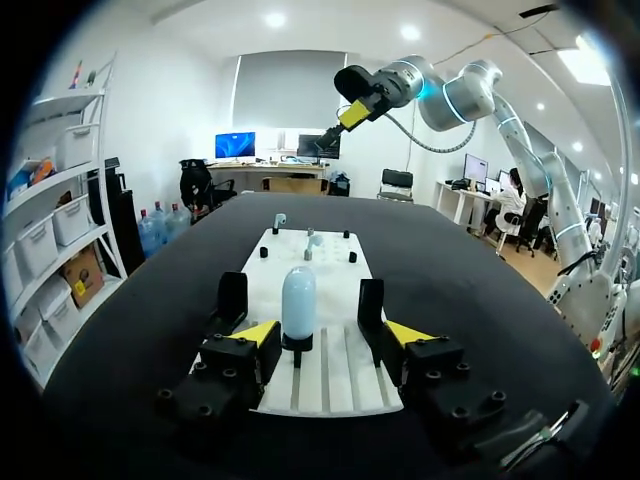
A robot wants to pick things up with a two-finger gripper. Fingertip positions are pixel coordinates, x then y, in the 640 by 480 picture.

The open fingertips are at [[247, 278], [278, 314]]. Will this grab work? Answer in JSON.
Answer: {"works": false, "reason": "finger_hits_object"}

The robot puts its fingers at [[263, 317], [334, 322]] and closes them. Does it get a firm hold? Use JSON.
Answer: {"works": true}

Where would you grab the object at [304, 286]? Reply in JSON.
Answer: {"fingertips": [[266, 315], [331, 320]]}

